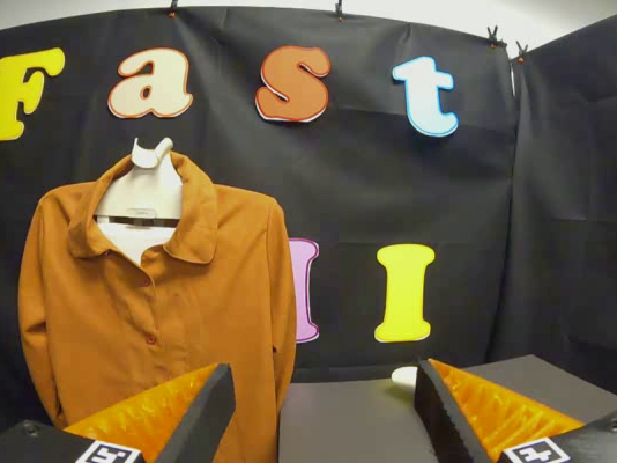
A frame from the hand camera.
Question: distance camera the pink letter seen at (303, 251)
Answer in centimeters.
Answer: 94.4

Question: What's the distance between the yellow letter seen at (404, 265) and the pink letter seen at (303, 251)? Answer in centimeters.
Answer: 28.0

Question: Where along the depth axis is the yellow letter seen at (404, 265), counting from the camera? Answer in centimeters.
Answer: 99.9

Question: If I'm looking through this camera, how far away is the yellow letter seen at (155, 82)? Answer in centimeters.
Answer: 85.5

